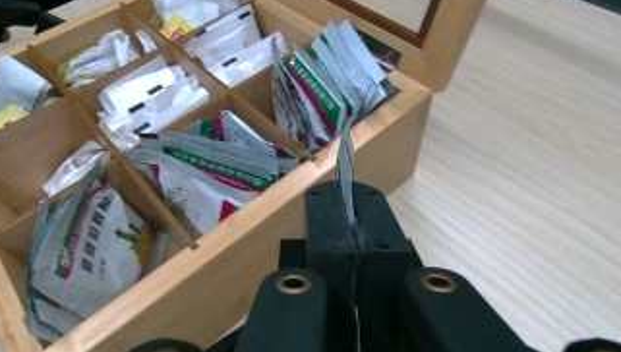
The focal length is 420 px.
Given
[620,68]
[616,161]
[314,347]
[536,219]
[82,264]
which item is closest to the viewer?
[314,347]

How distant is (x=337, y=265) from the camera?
0.261 feet

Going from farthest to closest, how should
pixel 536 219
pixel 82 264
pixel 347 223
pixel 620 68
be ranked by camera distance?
1. pixel 620 68
2. pixel 536 219
3. pixel 82 264
4. pixel 347 223

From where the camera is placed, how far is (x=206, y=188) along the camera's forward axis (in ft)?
0.675

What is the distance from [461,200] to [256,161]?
0.483 feet

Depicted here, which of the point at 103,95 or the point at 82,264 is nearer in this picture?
the point at 82,264

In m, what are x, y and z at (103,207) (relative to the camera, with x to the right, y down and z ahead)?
(-0.105, 0.016, 0.211)

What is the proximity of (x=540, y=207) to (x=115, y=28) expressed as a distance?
0.323 metres

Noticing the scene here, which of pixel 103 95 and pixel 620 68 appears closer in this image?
pixel 103 95

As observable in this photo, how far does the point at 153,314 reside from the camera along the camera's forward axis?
0.170m

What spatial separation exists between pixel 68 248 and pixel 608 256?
0.954 feet

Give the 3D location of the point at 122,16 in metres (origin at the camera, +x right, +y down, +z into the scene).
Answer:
(-0.139, -0.118, 0.311)

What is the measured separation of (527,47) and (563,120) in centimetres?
9.1

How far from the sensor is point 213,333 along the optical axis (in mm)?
220

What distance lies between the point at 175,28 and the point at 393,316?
285 millimetres

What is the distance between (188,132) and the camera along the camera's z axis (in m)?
0.222

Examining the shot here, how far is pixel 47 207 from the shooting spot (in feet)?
0.627

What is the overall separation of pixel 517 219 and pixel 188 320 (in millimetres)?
205

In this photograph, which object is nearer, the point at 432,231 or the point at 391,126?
the point at 391,126

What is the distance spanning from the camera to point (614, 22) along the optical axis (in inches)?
15.42

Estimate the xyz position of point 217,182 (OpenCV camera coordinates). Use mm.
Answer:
(-44, 3, 197)

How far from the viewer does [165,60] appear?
0.278 metres

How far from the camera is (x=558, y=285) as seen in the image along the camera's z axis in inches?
9.40
